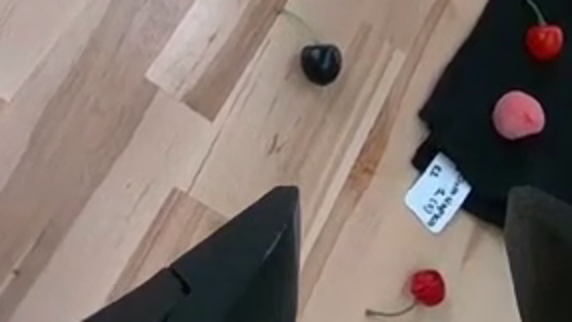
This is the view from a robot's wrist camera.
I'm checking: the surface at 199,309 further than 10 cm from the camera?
no
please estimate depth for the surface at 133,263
34.7 cm
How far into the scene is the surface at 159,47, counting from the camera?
35.7 cm
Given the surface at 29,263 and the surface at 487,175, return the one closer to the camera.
the surface at 29,263
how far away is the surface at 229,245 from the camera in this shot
8.4 cm
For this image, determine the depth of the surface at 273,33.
38.7 cm
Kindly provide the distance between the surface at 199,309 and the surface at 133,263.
29.0 cm
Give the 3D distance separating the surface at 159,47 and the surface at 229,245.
28.9 cm
